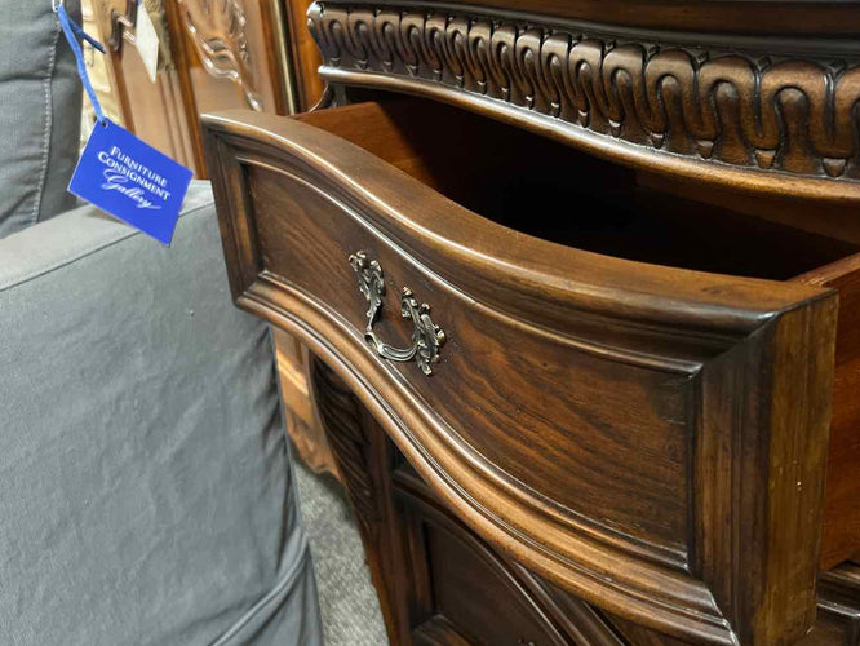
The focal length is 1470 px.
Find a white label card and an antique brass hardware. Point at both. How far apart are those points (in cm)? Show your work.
White label card: pixel (147, 41), depth ≈ 167.3 cm
Antique brass hardware: pixel (409, 310), depth ≈ 82.1 cm
Difference in the image plane ≈ 47.9 cm
Depth difference = 167.3 − 82.1 = 85.2 cm
Total distance = √(difference in the image plane² + depth difference²) = √(47.9² + 85.2²) = 97.7 cm
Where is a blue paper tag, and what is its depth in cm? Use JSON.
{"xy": [131, 181], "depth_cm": 117.0}
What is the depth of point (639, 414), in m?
0.698
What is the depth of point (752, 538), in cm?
67.4
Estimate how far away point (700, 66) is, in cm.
72.1
